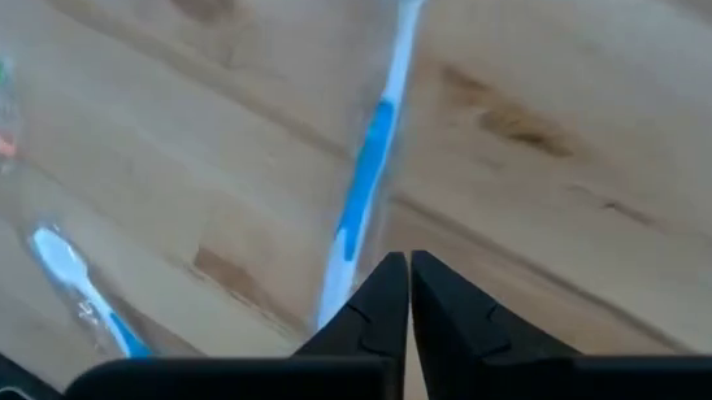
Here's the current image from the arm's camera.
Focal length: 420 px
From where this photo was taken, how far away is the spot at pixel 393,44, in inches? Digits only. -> 5.7
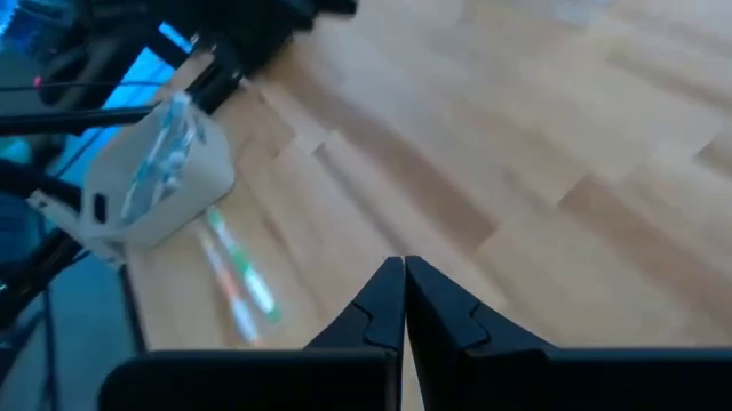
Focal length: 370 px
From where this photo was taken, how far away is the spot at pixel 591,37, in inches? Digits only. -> 13.9
